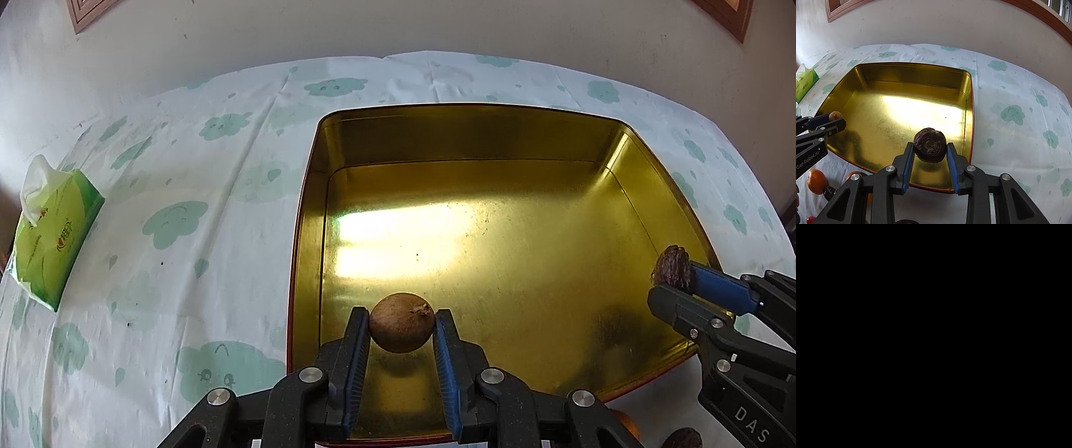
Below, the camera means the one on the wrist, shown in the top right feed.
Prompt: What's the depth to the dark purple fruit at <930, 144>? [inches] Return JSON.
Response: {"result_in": 4.4}

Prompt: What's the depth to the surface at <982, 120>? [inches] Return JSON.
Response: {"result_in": 7.3}

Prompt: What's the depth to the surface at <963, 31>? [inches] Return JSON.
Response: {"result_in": 15.3}

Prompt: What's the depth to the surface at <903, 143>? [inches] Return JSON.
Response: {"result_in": 6.3}

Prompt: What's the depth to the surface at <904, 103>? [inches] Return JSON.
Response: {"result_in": 8.0}

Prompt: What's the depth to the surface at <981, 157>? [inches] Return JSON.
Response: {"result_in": 5.8}

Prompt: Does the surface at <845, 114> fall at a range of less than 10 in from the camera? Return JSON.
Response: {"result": true}

